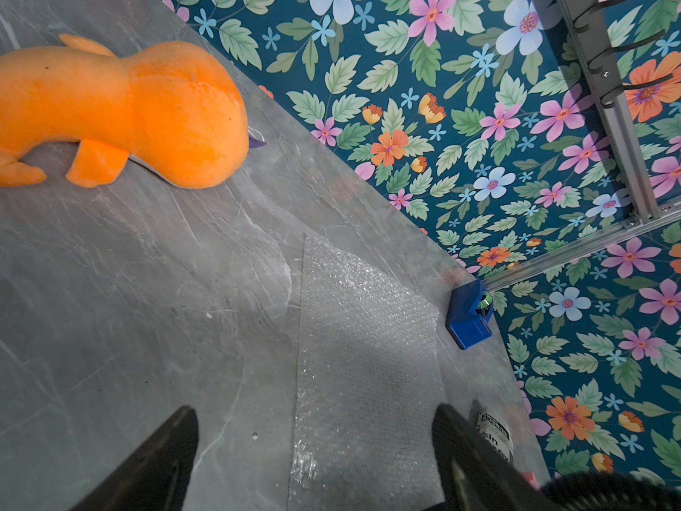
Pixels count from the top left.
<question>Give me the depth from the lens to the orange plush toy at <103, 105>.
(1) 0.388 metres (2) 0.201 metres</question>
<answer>2</answer>
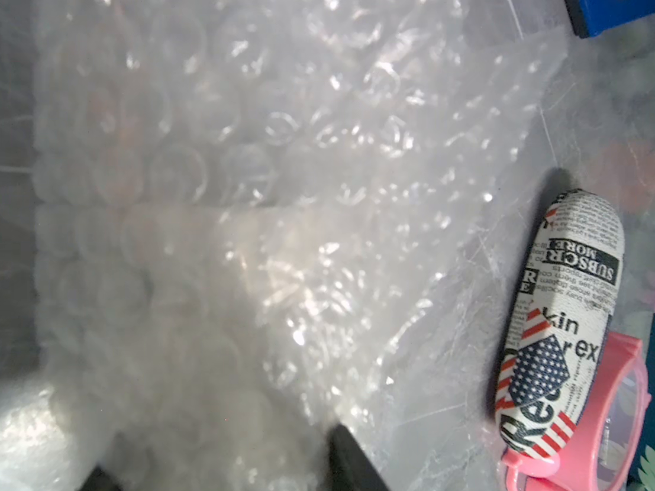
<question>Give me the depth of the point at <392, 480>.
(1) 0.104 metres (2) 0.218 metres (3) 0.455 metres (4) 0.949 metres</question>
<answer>2</answer>
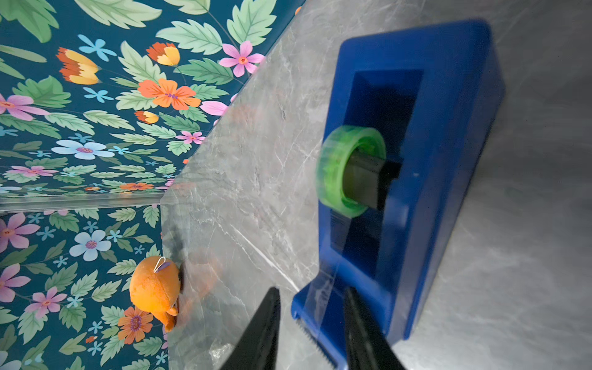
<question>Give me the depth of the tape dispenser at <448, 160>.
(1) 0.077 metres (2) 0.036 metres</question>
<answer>1</answer>
